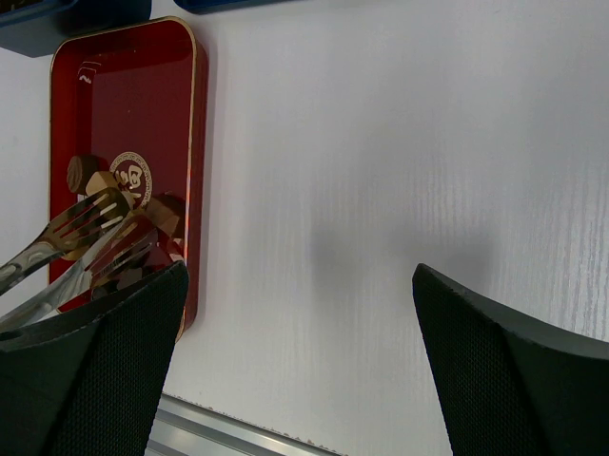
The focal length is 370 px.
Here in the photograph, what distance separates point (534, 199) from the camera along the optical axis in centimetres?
18.1

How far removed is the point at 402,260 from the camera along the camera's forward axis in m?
0.211

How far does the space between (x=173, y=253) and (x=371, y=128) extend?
17.6 cm

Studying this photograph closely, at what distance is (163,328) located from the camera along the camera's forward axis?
12.4cm

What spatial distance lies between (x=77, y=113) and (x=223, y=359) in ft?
0.828

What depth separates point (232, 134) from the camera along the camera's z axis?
0.259 m

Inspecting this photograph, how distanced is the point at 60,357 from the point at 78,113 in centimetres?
32.7

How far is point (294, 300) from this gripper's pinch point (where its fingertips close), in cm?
9.9

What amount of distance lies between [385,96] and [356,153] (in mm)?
36

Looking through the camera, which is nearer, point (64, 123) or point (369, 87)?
point (369, 87)

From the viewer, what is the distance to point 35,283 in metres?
0.381

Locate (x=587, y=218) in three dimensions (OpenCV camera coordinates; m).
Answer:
(0.131, -0.004, 0.171)

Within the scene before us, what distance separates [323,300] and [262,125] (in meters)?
0.121

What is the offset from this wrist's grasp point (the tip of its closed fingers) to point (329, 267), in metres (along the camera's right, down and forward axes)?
(0.017, 0.007, 0.082)

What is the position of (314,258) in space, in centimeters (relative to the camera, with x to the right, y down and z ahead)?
(0.5, 2.0, 23.6)

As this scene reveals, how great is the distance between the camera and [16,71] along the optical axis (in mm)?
377

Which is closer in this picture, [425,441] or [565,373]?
[565,373]

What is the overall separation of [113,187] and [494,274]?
0.283m

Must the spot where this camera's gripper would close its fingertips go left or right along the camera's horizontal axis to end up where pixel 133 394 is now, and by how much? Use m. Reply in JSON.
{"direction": "left", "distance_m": 0.046}

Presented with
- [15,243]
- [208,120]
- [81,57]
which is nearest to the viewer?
[208,120]

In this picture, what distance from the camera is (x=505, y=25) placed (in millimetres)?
182

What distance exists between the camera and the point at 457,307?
108mm

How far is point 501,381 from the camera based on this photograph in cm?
8.3

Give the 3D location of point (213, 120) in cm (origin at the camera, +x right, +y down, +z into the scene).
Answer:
(-6.6, -7.7, 26.6)

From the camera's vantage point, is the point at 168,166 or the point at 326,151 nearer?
the point at 326,151

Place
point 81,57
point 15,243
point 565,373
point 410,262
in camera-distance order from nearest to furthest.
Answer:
point 565,373 < point 410,262 < point 81,57 < point 15,243

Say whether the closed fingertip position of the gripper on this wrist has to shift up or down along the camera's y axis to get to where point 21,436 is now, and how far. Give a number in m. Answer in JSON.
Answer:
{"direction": "down", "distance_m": 0.020}
